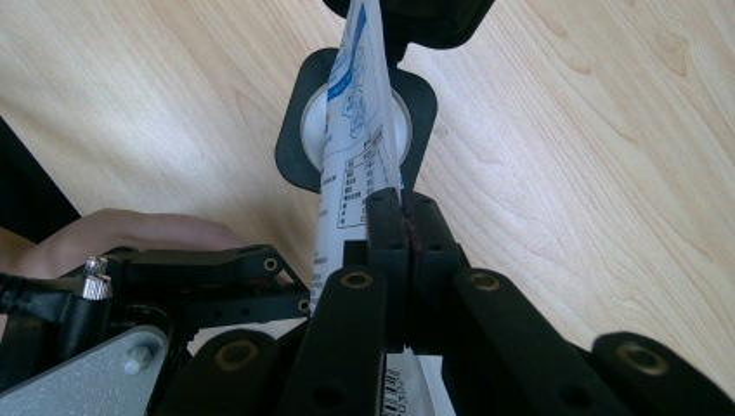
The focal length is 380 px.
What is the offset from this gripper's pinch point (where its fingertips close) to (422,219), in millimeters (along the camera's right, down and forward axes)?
(5, -4, -19)

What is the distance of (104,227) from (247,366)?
0.14 meters

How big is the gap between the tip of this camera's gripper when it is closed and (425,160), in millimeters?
173

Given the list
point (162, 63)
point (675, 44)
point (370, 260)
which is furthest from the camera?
point (675, 44)

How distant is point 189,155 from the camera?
26.6 cm

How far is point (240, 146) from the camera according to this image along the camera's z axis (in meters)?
0.27

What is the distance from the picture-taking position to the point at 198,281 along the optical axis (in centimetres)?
13.6

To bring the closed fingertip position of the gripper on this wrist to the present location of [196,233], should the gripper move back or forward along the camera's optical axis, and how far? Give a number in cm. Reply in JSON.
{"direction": "forward", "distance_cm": 5.7}

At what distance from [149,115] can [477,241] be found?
25.3 cm

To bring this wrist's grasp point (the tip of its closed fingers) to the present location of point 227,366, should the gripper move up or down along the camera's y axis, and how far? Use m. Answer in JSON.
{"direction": "down", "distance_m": 0.016}

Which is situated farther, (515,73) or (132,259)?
(515,73)

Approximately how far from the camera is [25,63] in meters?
0.26

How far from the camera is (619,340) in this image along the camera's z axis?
0.194 ft

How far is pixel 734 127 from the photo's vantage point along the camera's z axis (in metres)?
0.29

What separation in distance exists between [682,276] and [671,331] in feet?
0.15

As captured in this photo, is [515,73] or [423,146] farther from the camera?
[515,73]

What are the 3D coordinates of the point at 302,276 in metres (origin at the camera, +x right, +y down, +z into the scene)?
(-0.047, 0.050, 0.275)

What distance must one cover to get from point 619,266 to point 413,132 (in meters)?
0.22

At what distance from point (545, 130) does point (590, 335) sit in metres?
0.16

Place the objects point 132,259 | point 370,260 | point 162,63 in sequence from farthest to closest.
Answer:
point 162,63 → point 132,259 → point 370,260

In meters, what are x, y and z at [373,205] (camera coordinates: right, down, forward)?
(0.002, -0.001, 0.101)

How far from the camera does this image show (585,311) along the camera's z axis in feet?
0.95

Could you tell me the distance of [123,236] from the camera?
16.2 cm

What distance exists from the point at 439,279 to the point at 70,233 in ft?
0.50

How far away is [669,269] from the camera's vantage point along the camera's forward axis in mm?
294

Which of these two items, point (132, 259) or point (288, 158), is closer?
point (132, 259)

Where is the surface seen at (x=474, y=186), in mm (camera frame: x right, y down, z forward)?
(80, -16, 280)
